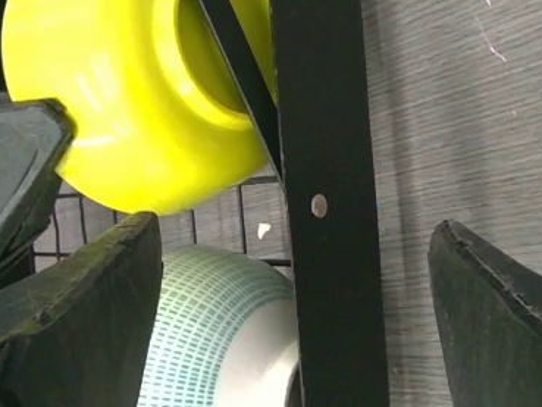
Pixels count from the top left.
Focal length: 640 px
I want to know how far point [438, 246] is from the camera.
a) 5.5 inches
b) 8.4 inches
Answer: a
Please report the distance between the lens and point [481, 68].
a) 8.8 inches
b) 5.9 inches
Answer: a
Estimate the real-world distance between point [125, 266] and point [2, 353].
a) 3.5 inches
b) 1.9 inches
Answer: b
Is point [347, 85] less than 6 inches out from the lens?
a) No
b) Yes
Answer: a
How much distance separates the camera from point [2, 353]?
a) 3.0 inches
b) 5.8 inches
c) 1.5 inches
d) 11.4 inches
Answer: a
